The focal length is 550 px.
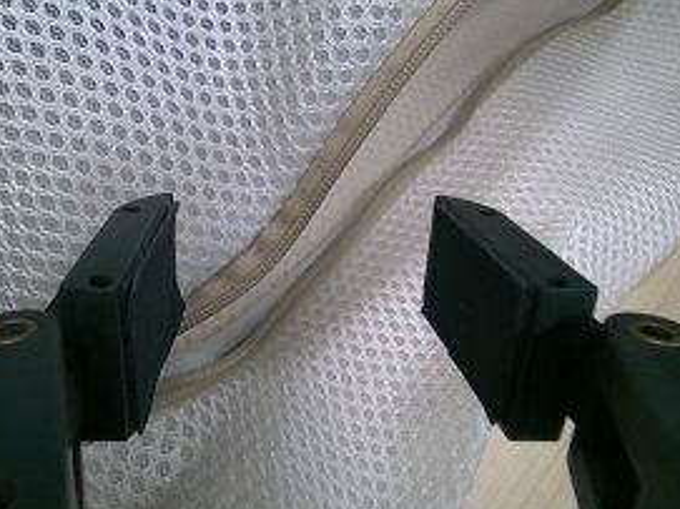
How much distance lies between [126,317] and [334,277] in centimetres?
8.8

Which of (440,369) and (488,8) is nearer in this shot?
(440,369)

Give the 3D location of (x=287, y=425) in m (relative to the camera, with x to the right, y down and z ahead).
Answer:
(-0.013, 0.042, 0.136)

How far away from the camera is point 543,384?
0.262ft

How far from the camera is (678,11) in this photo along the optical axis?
0.762ft

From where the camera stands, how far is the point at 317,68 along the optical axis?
0.123 m

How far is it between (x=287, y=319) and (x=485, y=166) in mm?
82

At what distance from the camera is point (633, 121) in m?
0.202

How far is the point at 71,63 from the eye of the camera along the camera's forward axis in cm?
10.7

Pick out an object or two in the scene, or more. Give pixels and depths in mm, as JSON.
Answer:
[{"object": "beige zipper", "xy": [324, 166], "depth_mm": 126}]

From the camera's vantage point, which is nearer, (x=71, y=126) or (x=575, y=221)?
(x=71, y=126)

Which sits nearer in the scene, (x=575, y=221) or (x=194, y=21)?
(x=194, y=21)

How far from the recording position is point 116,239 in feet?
0.271

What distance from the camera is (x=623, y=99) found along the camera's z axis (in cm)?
20.6

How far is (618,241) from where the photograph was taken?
181 mm

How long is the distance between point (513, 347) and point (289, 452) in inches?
2.92

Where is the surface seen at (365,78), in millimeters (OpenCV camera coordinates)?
(5, -36, 112)

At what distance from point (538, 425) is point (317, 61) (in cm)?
8.6
